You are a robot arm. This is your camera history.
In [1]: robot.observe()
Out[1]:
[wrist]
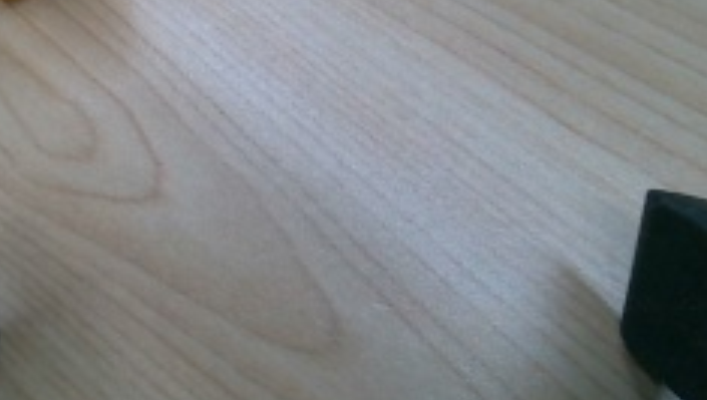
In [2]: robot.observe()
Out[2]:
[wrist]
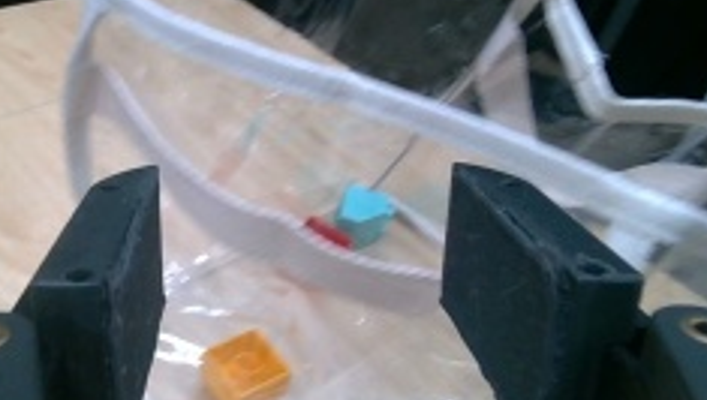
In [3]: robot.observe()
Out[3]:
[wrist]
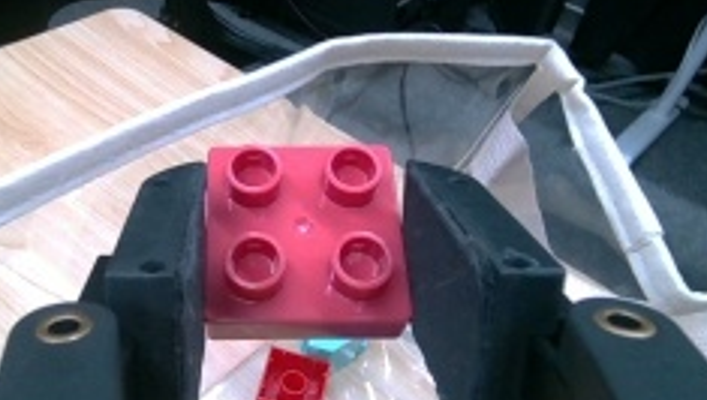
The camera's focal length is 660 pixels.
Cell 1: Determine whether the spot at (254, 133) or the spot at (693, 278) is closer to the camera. the spot at (693, 278)
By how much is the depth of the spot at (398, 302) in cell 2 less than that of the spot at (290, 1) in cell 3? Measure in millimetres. 1438 mm
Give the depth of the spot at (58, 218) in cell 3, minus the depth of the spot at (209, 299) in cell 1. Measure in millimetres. 294 mm
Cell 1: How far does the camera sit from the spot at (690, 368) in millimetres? approx. 82 mm
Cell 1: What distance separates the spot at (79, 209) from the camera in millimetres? approx. 100 mm
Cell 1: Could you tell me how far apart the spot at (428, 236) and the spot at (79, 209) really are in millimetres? approx. 56 mm
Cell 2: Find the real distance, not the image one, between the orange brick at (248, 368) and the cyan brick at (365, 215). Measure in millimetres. approx. 135 mm
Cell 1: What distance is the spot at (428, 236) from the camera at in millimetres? approx. 108 mm
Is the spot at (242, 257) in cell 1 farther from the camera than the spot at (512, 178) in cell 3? no
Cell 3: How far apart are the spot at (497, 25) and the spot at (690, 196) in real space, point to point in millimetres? approx. 711 mm
